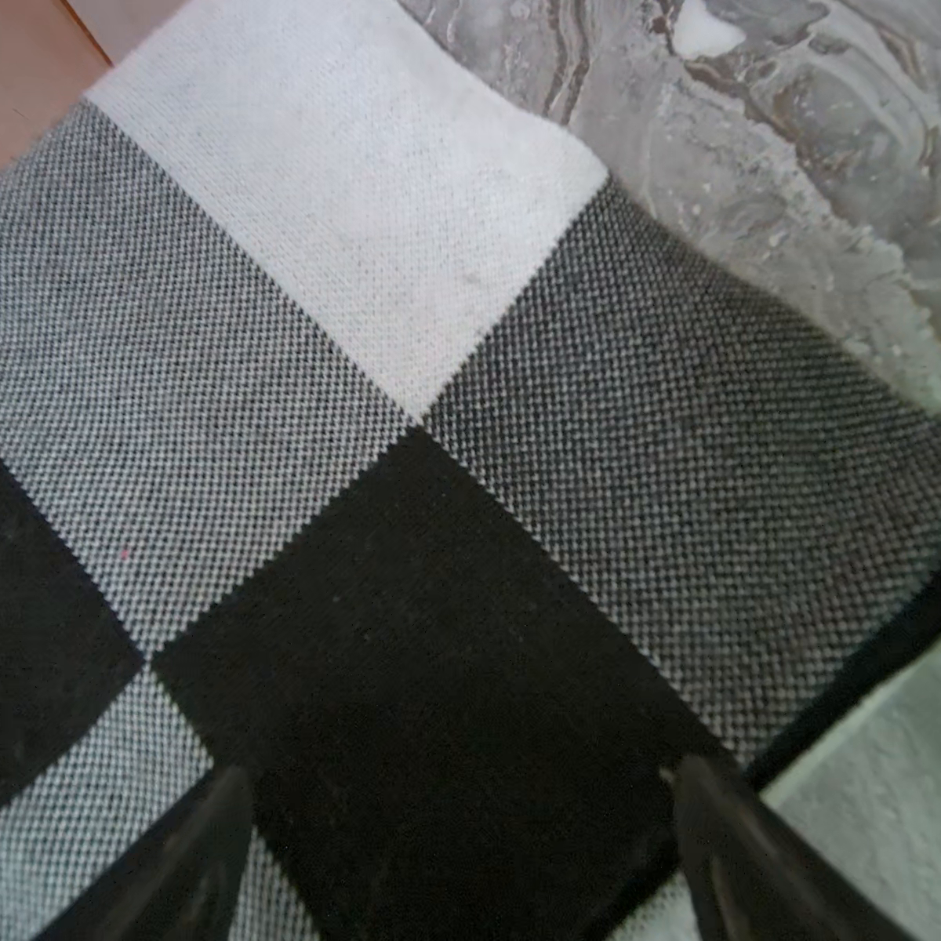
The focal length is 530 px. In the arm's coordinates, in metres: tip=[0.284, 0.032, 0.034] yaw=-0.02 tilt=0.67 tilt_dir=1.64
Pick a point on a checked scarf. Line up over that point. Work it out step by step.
Checked scarf: pixel (212, 367)
Spot straight below the gripper: (469, 759)
Error right in the image: about -0.061 m
Error up in the image: about 0.080 m
Image right, in the arm's axes = (cos(yaw), sin(yaw)) = (cos(-0.02), sin(-0.02)) = (1.000, -0.020)
Image up, in the arm's axes = (-sin(yaw), cos(yaw)) = (0.020, 1.000)
Move = error right * image right + error up * image up = -0.061 * (1.000, -0.020) + 0.080 * (0.020, 1.000) = (-0.059, 0.081) m
Target = tip + move = (0.284, 0.032) + (-0.059, 0.081) = (0.225, 0.113) m
Length of the move = sqrt((-0.059)^2 + 0.081^2) = 0.100 m
Lined up to begin with (within 0.02 m)? 0.100 >= 0.02, so no
